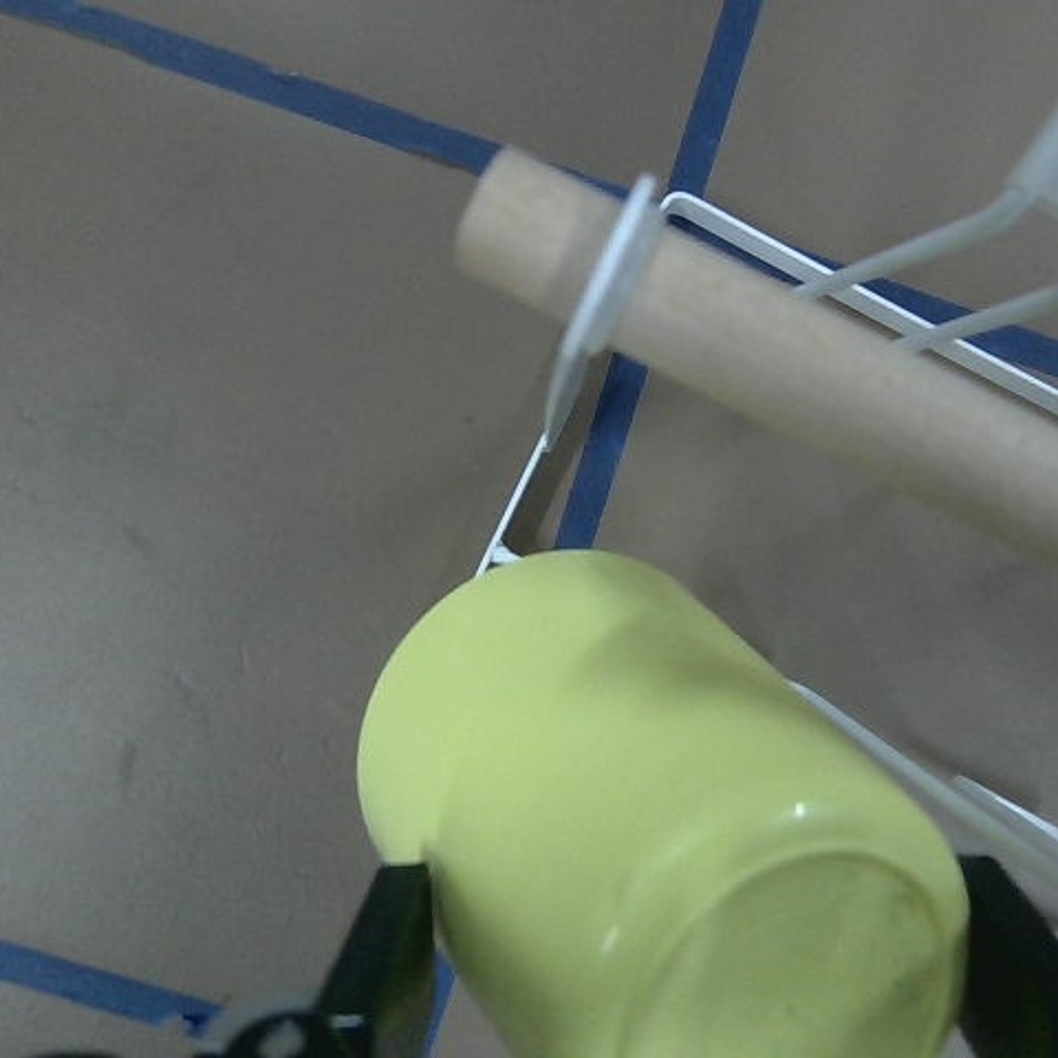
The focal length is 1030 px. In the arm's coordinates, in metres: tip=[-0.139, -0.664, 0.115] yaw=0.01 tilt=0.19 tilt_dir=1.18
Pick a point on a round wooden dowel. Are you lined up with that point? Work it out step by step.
Round wooden dowel: at (889, 419)
Where the gripper would land: (681, 898)
Gap right in the image: about 0.014 m
Gap up in the image: about 0.064 m
Image right, in the arm's axes = (cos(yaw), sin(yaw)) = (cos(0.01), sin(0.01)) = (1.000, 0.010)
Image up, in the arm's axes = (-sin(yaw), cos(yaw)) = (-0.010, 1.000)
Move = gap right * image right + gap up * image up = 0.014 * (1.000, 0.010) + 0.064 * (-0.010, 1.000) = (0.013, 0.064) m
Goal = tip + move = (-0.139, -0.664) + (0.013, 0.064) = (-0.126, -0.600) m
Distance to move = sqrt(0.013^2 + 0.064^2) = 0.065 m
Lined up (within 0.02 m)? 0.065 >= 0.02, so no
